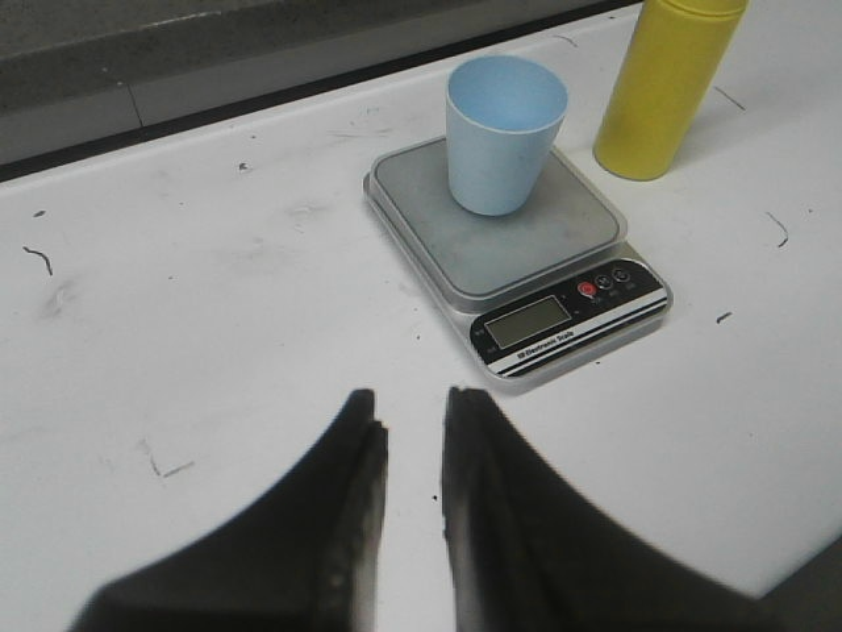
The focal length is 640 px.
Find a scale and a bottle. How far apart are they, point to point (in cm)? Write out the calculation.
Scale: at (542, 286), depth ≈ 42.6 cm
Bottle: at (682, 36), depth ≈ 42.9 cm
Gap across the image ≈ 18.9 cm
Depth gap = 42.9 − 42.6 = 0.3 cm
Distance = √(gap across the image² + depth gap²) = √(18.9² + 0.3²) = 18.9 cm
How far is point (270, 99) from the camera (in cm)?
56.4
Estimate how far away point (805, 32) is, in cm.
69.0
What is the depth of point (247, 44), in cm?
50.1
